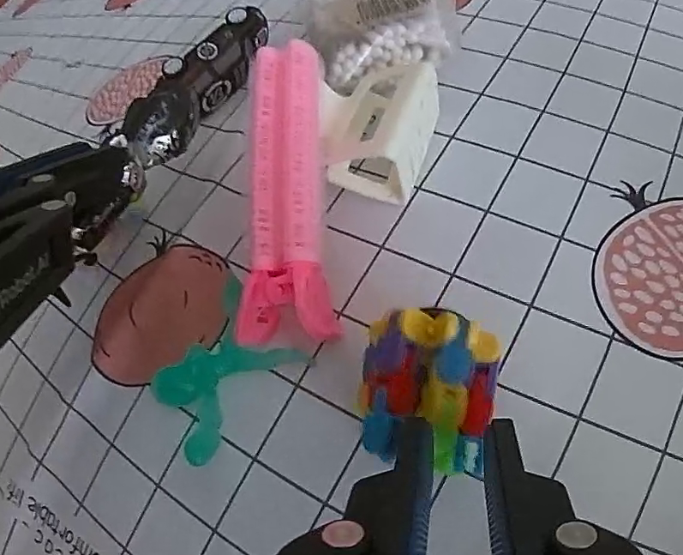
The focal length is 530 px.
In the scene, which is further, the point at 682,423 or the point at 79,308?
the point at 79,308

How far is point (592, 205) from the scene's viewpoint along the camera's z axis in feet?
0.582

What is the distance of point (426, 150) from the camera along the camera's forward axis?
20.6cm

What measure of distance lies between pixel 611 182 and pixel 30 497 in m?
0.276

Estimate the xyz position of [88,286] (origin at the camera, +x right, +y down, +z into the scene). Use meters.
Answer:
(-0.122, 0.003, 0.233)

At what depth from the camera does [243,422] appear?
0.579 feet

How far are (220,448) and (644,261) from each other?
16.2cm

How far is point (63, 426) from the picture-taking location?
0.200m

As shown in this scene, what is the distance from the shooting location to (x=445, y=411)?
12.4 cm

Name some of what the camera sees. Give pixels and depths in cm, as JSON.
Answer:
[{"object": "multicoloured block toy", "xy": [430, 376], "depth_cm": 12.7}]

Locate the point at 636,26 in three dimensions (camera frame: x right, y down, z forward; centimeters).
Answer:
(14.6, -13.4, 22.0)

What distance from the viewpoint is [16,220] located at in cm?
11.2

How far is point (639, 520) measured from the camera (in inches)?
4.84

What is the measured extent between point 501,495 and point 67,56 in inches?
18.30

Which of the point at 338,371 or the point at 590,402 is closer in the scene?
the point at 590,402

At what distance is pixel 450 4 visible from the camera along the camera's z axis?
23.3cm

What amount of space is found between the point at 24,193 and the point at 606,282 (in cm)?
18.3
